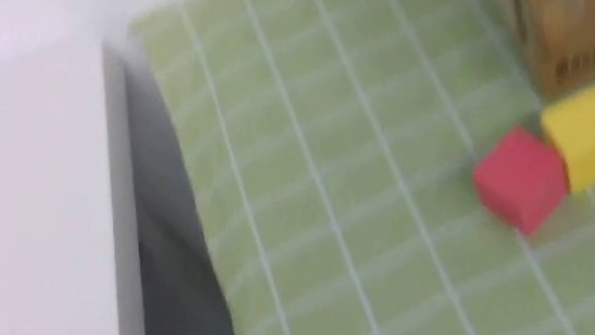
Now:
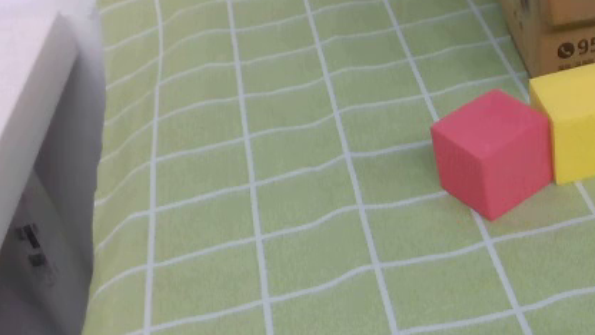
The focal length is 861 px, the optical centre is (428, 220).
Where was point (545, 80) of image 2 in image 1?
[553, 114]
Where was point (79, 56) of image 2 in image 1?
[126, 71]
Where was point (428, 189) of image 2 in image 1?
[473, 207]
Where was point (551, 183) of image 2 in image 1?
[568, 194]
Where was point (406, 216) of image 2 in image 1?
[462, 239]
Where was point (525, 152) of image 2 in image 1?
[546, 186]
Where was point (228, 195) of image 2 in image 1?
[318, 235]
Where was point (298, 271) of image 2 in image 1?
[393, 301]
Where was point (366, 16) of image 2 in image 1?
[377, 17]
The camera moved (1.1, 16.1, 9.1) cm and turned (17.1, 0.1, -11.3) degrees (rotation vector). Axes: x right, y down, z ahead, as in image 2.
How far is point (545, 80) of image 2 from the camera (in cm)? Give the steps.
Match in image 1: (553, 114)
Lens distortion: small
Without the rotation = (553, 114) rotated by (-17.1, -0.1, 11.3) degrees = (546, 398)
Disparity in y = 398 − 80 = 318 px
Pixels from centre = 398 − 220 = 178 px
Depth = (focal length × move down − pixels from centre × move ahead) / disparity = (861 × 16.1 − 178 × 9.1) / 318 = (13862.1 − 1619.8) / 318 = 12242.3 / 318 = 38.5 cm
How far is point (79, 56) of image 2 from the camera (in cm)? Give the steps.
Match in image 1: (126, 71)
Lens distortion: small
Without the rotation = (126, 71) rotated by (-17.1, -0.1, 11.3) degrees = (139, 273)
Disparity in y = 273 − 56 = 217 px
Pixels from centre = 273 − 220 = 53 px
Depth = (focal length × move down − pixels from centre × move ahead) / disparity = (861 × 16.1 − 53 × 9.1) / 217 = (13862.1 − 482.3) / 217 = 13379.8 / 217 = 61.7 cm
